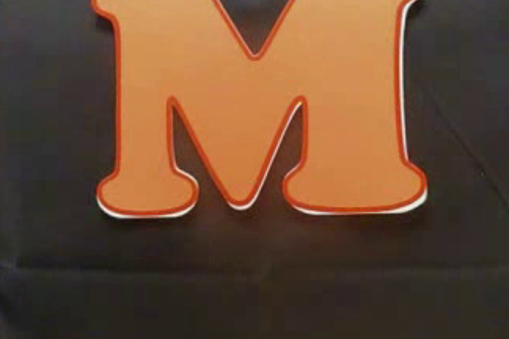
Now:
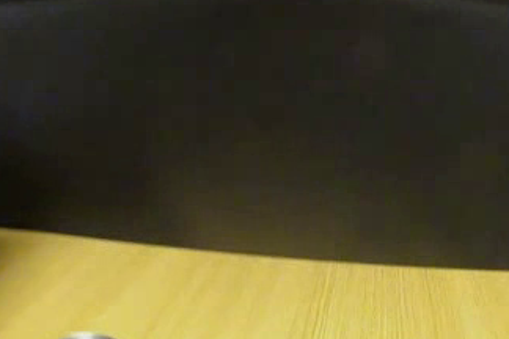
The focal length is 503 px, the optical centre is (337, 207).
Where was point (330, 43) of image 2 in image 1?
[317, 314]
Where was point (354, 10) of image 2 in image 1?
[333, 288]
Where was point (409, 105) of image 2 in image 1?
out of view
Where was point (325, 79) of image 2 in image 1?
out of view
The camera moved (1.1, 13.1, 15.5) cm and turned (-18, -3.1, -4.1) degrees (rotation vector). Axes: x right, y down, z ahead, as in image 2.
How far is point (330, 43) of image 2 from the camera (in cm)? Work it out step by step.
Match in image 1: (317, 314)
Lens distortion: too large to triangulate
Depth ≈ 45.3 cm
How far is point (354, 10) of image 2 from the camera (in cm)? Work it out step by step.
Match in image 1: (333, 288)
Lens distortion: too large to triangulate
Depth ≈ 43.4 cm
